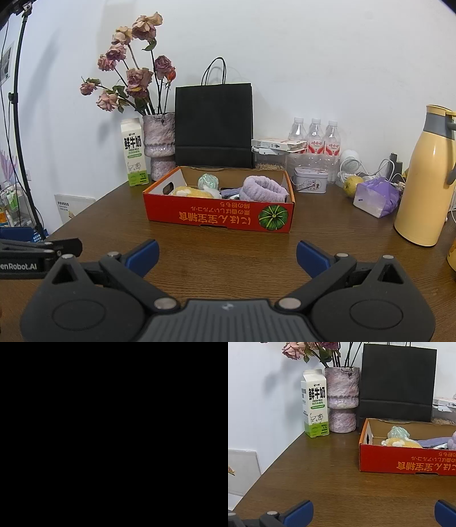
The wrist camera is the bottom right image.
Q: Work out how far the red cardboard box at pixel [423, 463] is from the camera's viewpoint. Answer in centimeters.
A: 40.3 cm
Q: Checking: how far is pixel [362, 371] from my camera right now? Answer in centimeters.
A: 62.8 cm
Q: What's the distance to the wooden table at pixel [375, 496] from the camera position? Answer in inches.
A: 14.0 in
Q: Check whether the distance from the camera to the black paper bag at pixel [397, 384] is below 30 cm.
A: No
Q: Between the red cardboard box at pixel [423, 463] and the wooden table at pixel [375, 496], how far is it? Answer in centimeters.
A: 14.2 cm
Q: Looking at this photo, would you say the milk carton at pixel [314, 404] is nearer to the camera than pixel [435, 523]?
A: No
